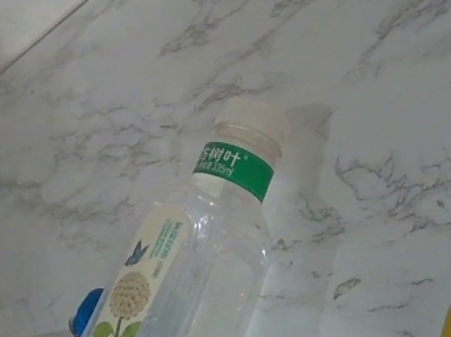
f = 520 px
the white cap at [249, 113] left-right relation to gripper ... Right.
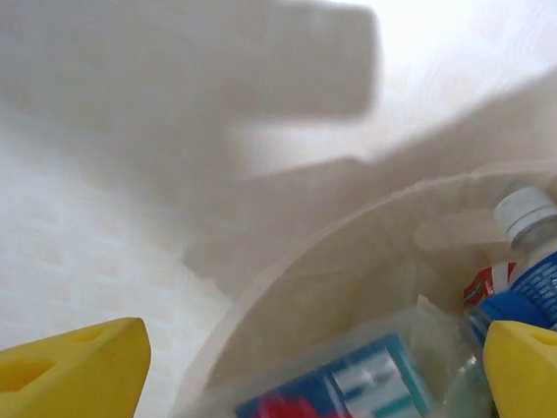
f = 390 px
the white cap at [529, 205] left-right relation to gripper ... Right.
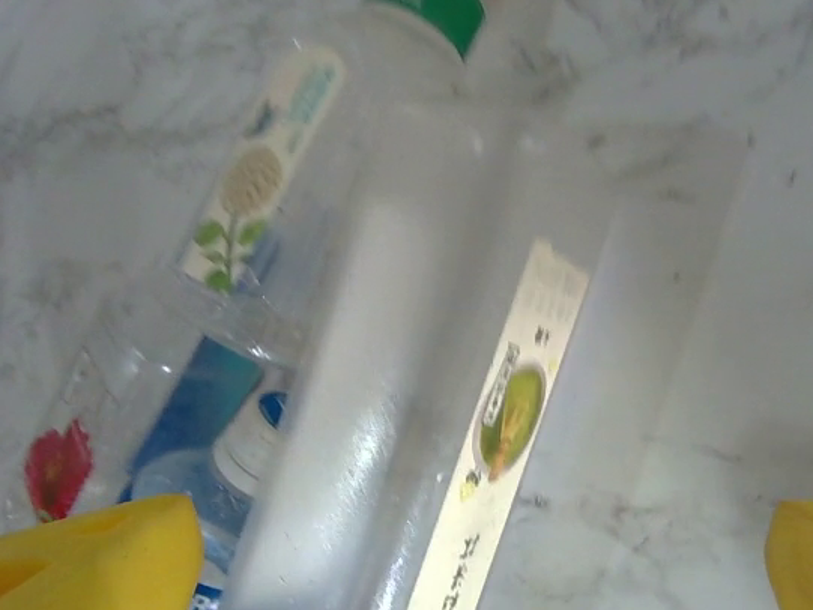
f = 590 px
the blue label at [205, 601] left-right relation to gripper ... Left.
